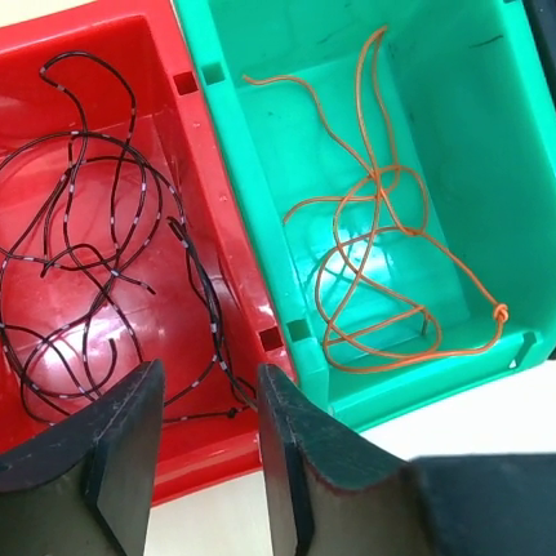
**how far till the fingertips are even with the green bin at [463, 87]
Report lengths in millimetres.**
119 mm

**For alignment with the green bin, what lateral step should the arm take? Report lengths in millimetres.**
Right 102 mm

